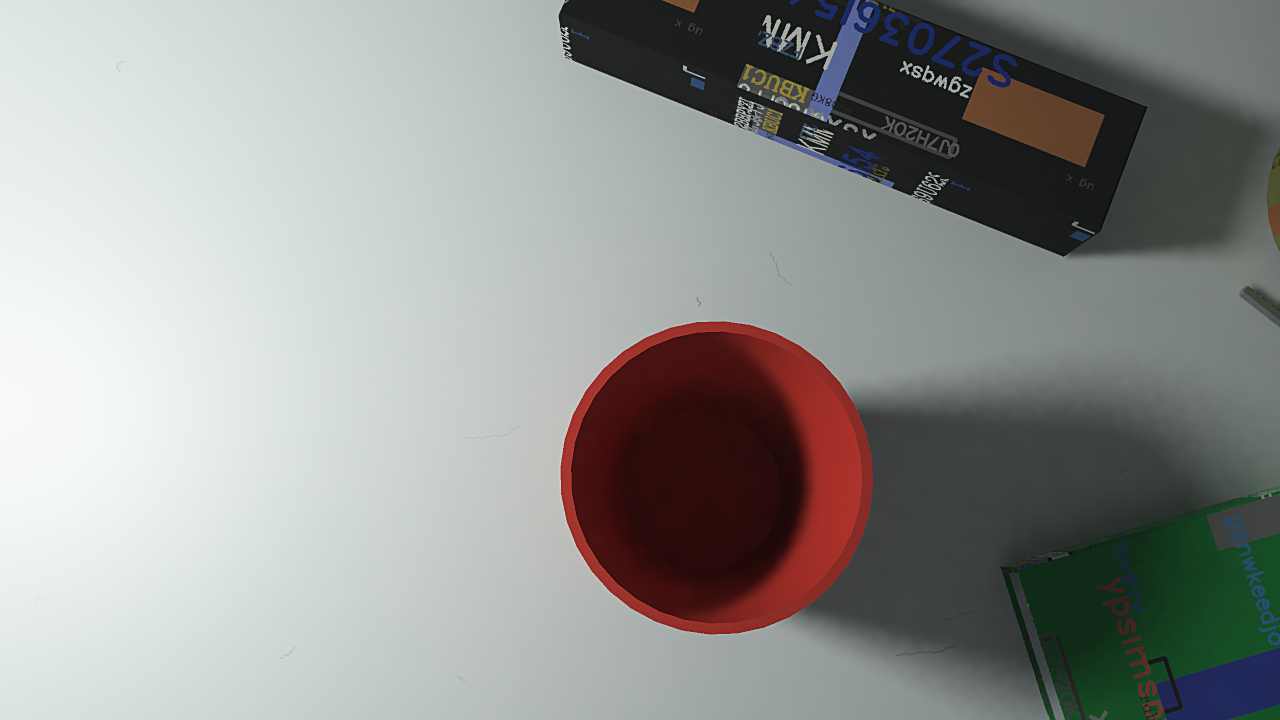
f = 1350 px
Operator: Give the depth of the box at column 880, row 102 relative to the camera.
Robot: The box at column 880, row 102 sits about 451 mm away.
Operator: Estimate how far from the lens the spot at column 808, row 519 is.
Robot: That's 425 mm.
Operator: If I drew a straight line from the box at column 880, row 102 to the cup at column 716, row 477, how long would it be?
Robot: ~140 mm
